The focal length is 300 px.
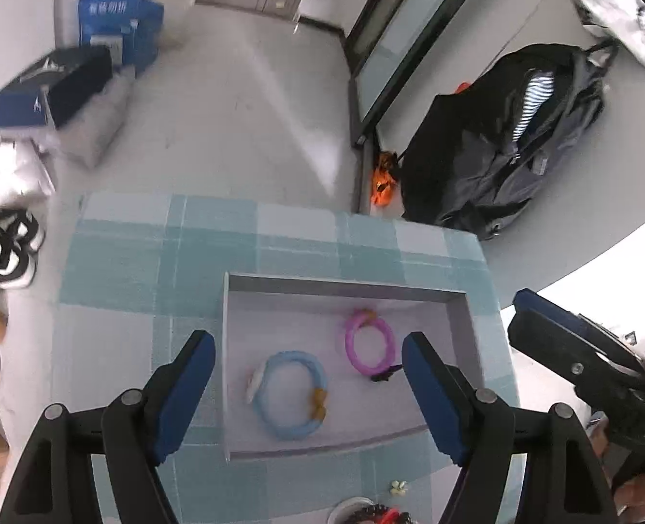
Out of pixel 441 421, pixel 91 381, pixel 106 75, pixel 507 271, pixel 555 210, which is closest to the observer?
pixel 441 421

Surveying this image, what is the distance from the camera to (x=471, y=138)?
39.2cm

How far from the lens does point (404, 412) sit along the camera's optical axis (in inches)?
8.42

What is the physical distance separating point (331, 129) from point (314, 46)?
36.21 inches

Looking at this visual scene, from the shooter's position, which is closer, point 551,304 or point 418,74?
point 551,304

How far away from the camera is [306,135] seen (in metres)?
0.997

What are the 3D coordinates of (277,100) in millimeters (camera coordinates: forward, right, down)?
(1044, -171, -639)

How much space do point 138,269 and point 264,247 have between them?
0.100 m

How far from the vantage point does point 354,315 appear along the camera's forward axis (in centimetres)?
22.3

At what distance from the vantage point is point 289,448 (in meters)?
0.173

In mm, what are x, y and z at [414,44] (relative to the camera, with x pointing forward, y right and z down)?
(693, 287, -654)

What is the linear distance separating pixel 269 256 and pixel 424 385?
0.169 m

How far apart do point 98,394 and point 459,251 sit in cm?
37.8

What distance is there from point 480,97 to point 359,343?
0.407 meters

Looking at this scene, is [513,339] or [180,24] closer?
[513,339]

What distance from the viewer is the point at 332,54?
1501 millimetres

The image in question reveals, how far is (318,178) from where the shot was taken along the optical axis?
91.7 cm

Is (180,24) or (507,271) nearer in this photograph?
(507,271)

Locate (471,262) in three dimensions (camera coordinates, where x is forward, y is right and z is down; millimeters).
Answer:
(336, 184, 1)

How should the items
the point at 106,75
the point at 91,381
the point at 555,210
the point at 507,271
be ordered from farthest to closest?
the point at 106,75 > the point at 507,271 > the point at 555,210 > the point at 91,381

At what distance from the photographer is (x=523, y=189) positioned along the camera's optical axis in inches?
15.60

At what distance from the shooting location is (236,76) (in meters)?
1.033

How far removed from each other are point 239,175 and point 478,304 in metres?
0.711
